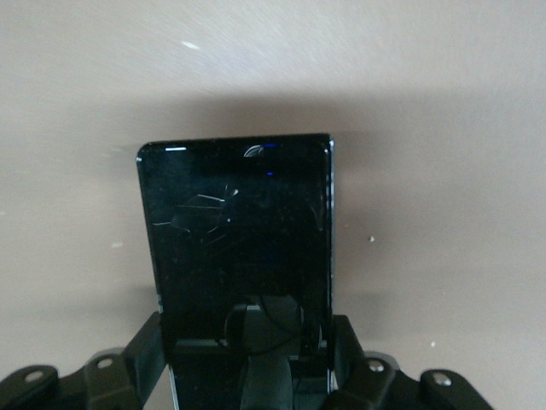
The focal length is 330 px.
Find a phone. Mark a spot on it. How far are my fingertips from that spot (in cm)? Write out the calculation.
Where the fingertips would meet: at (253, 326), depth ≈ 16.4 cm
Phone: at (240, 208), depth ≈ 11.8 cm
Ahead = object depth - fingertip depth = 11.8 - 16.4 = -4.6 cm
Right of the fingertips ≈ -0.2 cm
Down from the fingertips ≈ -5.9 cm
Total distance = √(ahead² + right² + down²) = √((-4.6)² + (-0.2)² + (-5.9)²) = 7.5 cm
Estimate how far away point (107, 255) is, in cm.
15.5
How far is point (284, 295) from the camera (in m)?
0.127
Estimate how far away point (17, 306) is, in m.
0.165
